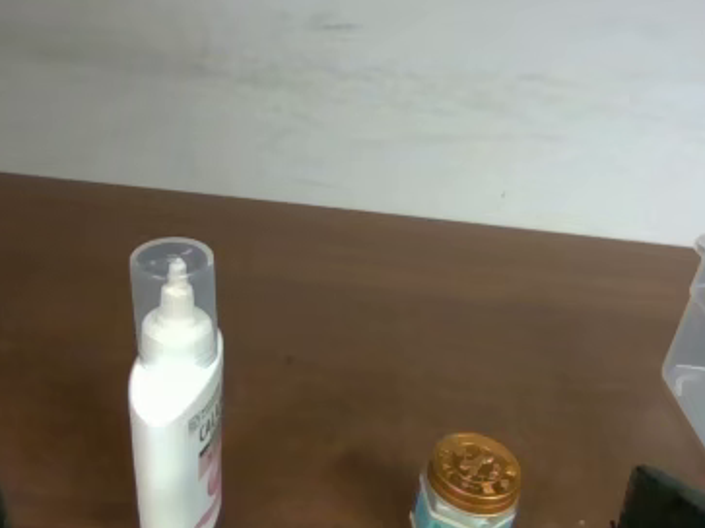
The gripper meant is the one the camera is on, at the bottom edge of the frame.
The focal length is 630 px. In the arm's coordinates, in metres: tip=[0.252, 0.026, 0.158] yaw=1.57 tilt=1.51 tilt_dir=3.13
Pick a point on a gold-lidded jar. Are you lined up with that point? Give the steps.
Gold-lidded jar: at (470, 499)
Where the gripper would land if lowered vertically: below the image
Error right in the image: about 0.075 m
Error up in the image: about 0.115 m
Image right, in the arm's axes = (cos(yaw), sin(yaw)) = (cos(1.57), sin(1.57)) = (0.001, 1.000)
Image up, in the arm's axes = (-sin(yaw), cos(yaw)) = (-1.000, 0.001)
Move = error right * image right + error up * image up = 0.075 * (0.001, 1.000) + 0.115 * (-1.000, 0.001) = (-0.115, 0.075) m
New position = tip + move = (0.252, 0.026) + (-0.115, 0.075) = (0.137, 0.101) m
Distance to move = sqrt((-0.115)^2 + 0.075^2) = 0.137 m
Lined up (within 0.02 m)? 0.137 >= 0.02, so no
